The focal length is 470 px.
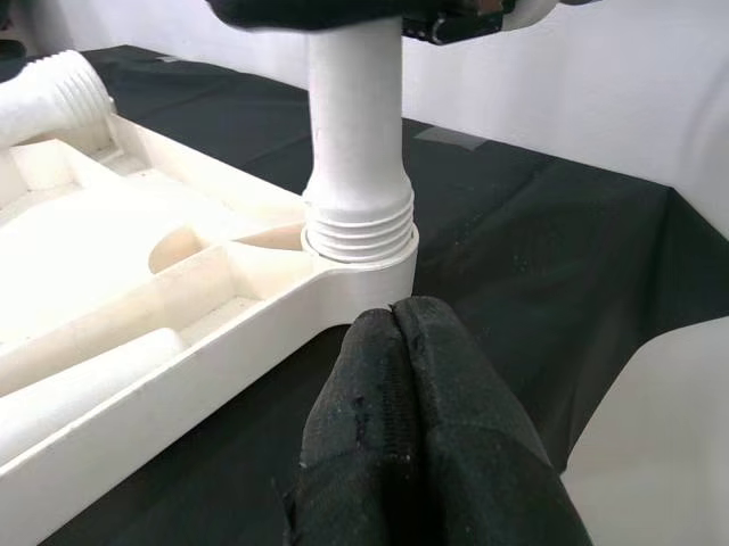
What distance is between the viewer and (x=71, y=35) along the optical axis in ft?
2.721

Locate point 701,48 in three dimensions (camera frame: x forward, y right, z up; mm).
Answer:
(263, 188, 127)

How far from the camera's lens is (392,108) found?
0.546 ft

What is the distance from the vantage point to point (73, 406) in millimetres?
150

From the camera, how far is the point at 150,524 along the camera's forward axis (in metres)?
0.150

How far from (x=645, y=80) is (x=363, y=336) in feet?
0.987

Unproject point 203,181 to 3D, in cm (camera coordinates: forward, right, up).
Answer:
(30.3, -10.8, 5.9)

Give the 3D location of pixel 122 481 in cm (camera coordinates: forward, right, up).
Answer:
(15.9, -8.5, -7.2)

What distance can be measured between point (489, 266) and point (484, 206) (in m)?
0.066

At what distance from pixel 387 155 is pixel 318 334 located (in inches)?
3.53

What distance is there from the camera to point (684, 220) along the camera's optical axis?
0.298 meters

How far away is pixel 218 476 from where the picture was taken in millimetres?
163

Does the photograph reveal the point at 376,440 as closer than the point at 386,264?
Yes

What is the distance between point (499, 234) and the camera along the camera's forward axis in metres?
0.283

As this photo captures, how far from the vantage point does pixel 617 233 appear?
11.06 inches

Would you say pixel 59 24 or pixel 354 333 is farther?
pixel 59 24

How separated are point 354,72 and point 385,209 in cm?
5.4

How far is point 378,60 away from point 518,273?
14.6 cm

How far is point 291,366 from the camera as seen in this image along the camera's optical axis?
0.203m

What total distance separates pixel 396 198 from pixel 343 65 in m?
0.056

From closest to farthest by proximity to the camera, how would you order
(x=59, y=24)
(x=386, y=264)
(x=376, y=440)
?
(x=376, y=440), (x=386, y=264), (x=59, y=24)

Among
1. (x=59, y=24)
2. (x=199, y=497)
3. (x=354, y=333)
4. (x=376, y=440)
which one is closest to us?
(x=376, y=440)

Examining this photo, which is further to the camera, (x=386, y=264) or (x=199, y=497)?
(x=386, y=264)
